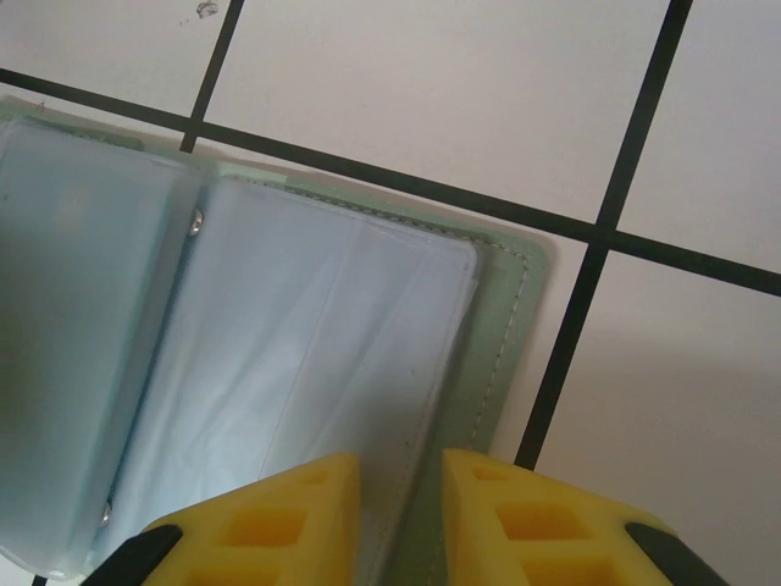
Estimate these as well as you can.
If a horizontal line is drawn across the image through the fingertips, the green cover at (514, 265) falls above it.
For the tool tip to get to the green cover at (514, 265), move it 0.023 m to the right, 0.035 m up and 0.022 m forward.
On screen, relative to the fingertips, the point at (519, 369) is higher.
